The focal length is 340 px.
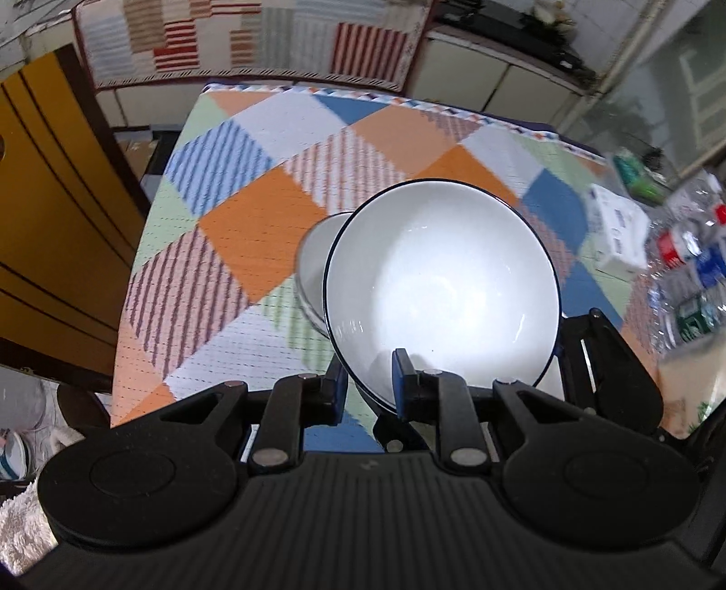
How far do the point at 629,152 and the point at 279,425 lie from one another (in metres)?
0.649

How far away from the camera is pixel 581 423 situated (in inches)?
2.44

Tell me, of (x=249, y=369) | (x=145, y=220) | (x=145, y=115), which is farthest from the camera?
(x=145, y=115)

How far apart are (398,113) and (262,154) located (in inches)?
8.44

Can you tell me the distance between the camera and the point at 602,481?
1.68 inches

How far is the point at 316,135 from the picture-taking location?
0.414 metres

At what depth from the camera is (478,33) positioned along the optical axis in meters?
0.934

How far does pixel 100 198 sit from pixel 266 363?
397mm

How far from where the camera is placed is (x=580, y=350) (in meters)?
0.164

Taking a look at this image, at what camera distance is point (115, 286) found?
1.571 feet

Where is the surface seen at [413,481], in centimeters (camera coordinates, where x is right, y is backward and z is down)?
(0.8, -5.3, 3.6)

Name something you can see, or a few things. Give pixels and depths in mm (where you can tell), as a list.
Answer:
- white bowl (442, 290): 174 mm
- bottles (689, 268)

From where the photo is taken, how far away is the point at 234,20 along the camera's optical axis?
2.672ft

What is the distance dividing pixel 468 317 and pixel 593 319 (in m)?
0.087

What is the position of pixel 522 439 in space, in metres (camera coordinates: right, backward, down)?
(0.034, -0.063, 0.035)

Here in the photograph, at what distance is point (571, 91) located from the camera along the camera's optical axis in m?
1.049

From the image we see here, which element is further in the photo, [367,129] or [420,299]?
[367,129]

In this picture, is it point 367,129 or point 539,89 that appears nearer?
point 367,129
